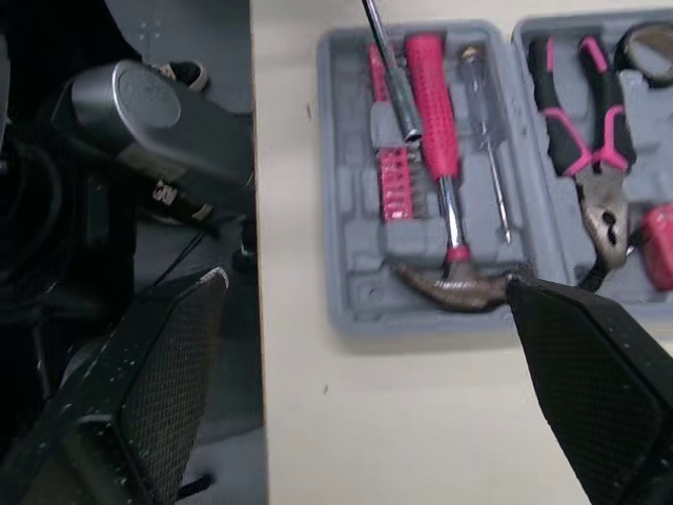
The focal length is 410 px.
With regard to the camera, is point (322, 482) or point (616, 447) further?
point (322, 482)

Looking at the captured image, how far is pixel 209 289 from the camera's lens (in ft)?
0.295

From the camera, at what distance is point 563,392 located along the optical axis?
7.8cm

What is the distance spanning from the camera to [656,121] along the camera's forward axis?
250 mm

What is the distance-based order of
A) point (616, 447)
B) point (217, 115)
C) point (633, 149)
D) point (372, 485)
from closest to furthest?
point (616, 447)
point (372, 485)
point (633, 149)
point (217, 115)

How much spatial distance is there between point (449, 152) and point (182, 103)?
265 mm

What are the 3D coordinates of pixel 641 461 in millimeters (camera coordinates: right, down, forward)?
(44, 30, 58)

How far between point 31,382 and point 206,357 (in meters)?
0.263

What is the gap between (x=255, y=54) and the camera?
29.0 cm

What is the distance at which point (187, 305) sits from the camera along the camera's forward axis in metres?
0.077

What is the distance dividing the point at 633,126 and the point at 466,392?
0.628ft

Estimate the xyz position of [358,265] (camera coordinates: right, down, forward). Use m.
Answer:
(0.012, 0.007, 0.229)

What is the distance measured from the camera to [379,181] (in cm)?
24.1

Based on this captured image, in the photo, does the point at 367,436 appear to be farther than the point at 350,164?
No

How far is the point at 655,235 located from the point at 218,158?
35.2 centimetres

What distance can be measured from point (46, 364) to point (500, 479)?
288mm

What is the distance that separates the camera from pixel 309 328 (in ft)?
0.751

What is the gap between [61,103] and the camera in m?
0.329

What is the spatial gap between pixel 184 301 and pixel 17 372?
0.277m

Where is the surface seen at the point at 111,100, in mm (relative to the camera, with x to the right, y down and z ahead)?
(-182, -124, 331)

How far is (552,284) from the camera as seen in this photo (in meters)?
0.087

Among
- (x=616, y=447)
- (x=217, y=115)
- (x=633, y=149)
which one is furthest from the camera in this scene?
(x=217, y=115)
